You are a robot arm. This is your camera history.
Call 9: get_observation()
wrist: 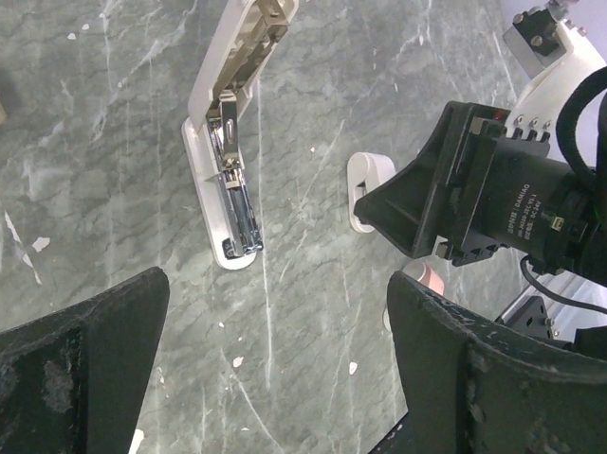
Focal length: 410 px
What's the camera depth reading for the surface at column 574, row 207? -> 214 mm.
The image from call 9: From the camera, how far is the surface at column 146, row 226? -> 251 mm.
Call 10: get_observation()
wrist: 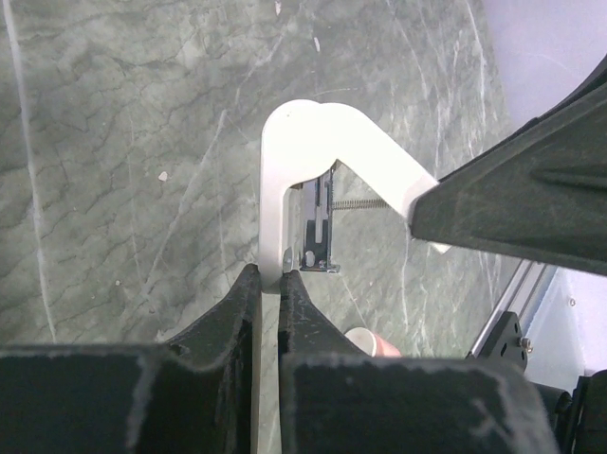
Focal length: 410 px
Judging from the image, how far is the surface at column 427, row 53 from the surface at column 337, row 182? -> 159 mm.
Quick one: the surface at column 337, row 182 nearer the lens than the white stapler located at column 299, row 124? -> No.
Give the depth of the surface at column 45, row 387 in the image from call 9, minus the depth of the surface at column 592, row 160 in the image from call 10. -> -36 mm.
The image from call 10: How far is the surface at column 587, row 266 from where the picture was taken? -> 109 mm.
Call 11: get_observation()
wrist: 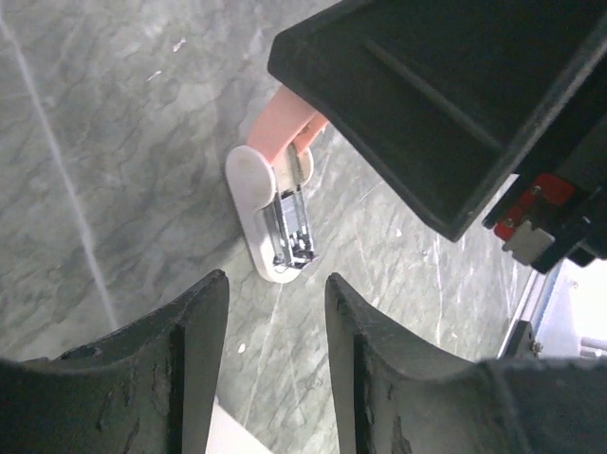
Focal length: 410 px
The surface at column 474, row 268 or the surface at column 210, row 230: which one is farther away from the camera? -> The surface at column 474, row 268.
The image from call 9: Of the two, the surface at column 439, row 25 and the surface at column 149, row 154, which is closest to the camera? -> The surface at column 149, row 154.
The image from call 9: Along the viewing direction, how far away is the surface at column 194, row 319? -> 263 mm.
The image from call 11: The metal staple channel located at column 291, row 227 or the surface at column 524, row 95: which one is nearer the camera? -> The surface at column 524, row 95.
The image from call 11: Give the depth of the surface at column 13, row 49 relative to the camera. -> 118 mm.
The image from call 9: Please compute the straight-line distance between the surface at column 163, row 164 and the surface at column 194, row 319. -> 103 mm.
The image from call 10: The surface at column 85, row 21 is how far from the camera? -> 155 mm.
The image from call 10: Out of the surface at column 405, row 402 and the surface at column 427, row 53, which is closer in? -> The surface at column 405, row 402.
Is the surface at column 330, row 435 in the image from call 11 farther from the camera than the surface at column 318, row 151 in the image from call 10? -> Yes.
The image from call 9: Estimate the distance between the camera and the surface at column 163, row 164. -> 260 mm.
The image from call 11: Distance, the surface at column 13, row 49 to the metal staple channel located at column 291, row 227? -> 113 mm.
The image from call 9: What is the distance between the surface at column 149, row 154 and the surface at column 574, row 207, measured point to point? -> 243 mm.
